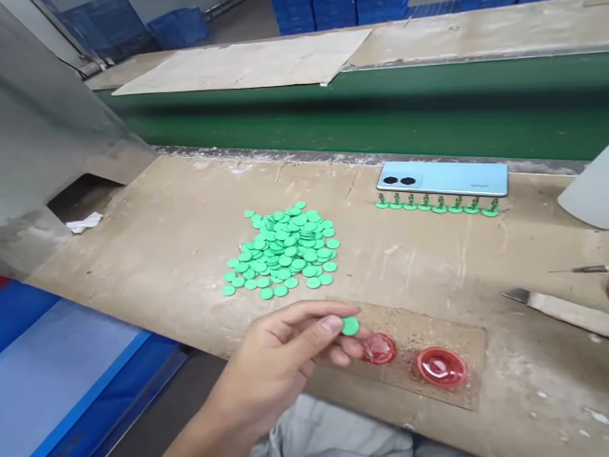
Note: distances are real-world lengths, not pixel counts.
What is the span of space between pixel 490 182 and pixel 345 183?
195 mm

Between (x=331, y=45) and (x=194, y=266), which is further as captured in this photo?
(x=331, y=45)

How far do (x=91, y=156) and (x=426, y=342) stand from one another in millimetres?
644

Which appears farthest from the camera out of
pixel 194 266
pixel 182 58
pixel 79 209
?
pixel 182 58

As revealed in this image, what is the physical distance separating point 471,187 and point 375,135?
0.729 ft

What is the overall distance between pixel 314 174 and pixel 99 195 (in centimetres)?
46.6

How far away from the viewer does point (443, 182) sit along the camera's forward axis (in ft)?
1.319

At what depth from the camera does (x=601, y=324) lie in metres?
0.254

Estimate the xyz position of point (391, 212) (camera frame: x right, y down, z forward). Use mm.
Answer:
(120, -30, 401)

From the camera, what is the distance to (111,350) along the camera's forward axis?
61.5cm

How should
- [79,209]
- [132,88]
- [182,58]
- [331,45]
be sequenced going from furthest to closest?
[182,58] > [132,88] > [331,45] > [79,209]

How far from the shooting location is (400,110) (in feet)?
1.839

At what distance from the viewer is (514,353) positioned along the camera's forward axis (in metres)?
0.267

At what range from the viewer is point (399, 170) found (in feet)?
1.432

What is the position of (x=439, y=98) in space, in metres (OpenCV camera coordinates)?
(0.260, -0.330, 0.554)

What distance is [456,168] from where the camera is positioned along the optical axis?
41.7 cm

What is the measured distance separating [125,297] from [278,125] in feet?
1.685

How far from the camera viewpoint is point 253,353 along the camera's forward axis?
21.2cm

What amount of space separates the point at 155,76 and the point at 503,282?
1302 mm

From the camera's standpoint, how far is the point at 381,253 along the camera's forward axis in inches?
14.22

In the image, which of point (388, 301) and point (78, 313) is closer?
point (388, 301)

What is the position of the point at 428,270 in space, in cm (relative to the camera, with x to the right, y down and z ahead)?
(14.4, 6.4, 33.5)

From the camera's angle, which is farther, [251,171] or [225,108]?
[225,108]
